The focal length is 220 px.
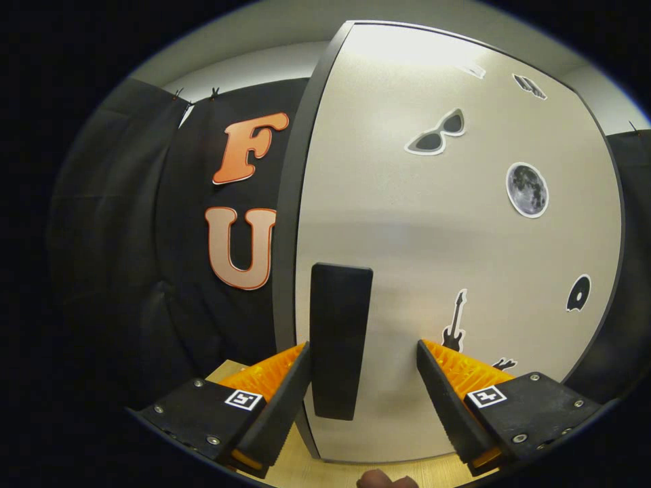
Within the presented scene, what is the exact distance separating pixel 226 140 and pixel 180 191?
0.29m

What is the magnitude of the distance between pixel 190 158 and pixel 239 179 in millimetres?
322

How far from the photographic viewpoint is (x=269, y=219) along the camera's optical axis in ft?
2.18

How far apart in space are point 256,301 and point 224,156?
23.97 inches

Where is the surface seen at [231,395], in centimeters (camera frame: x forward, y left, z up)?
(6.9, 4.6, -7.4)

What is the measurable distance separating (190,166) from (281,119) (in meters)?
0.41

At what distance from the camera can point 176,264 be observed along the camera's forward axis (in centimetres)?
73.8

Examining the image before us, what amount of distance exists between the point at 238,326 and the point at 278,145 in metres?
0.74

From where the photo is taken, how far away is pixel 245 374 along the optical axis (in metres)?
0.10

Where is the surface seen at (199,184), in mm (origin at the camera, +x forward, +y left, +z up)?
(726, 495, 259)

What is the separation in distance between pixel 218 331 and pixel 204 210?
0.53 m

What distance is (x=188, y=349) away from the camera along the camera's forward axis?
740mm

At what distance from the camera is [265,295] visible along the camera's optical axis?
69.4 centimetres

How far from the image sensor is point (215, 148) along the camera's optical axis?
72.3 centimetres

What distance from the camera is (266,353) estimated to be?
0.72 metres

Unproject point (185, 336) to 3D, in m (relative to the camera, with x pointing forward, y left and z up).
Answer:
(0.741, 0.632, -0.437)

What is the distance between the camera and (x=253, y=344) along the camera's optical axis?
72.4cm

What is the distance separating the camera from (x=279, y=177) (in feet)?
2.21
